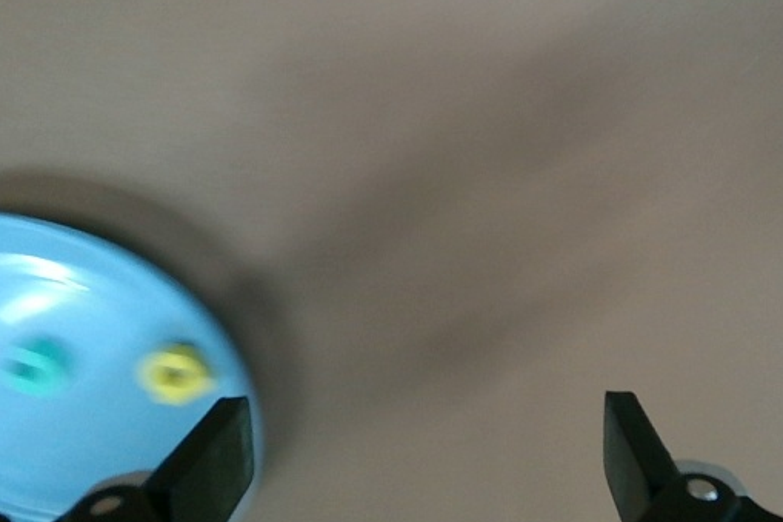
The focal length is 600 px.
### Give the two-axis move, ignoring depth, that centers the gripper on the bright blue plate at <65, 299>. I need it in inches.
6.6 in left and 0.1 in up

### How far from the camera would you say the bright blue plate at <65, 299> is? I need it in inches.
10.2 in

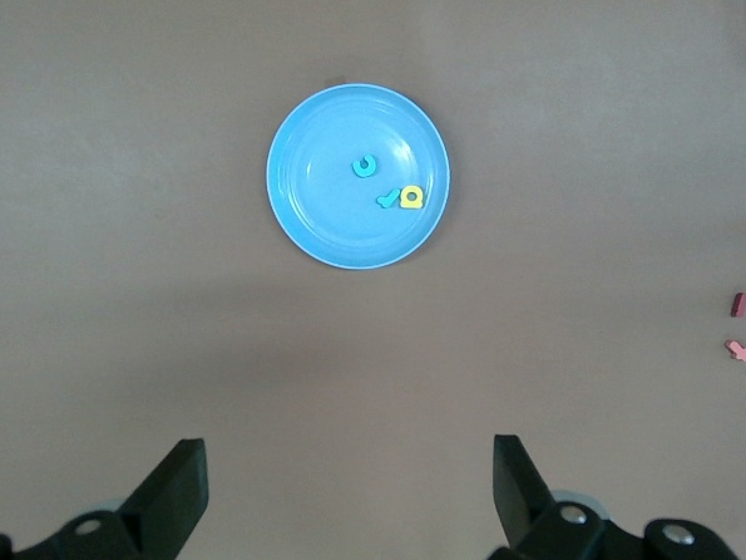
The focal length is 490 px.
### Give the two-axis move, ignoring depth, that centers the gripper on the blue plate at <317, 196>. I need it in inches.
2.5 in left and 4.1 in up

### How far from the camera would you say the blue plate is? I need it in inches.
21.6 in

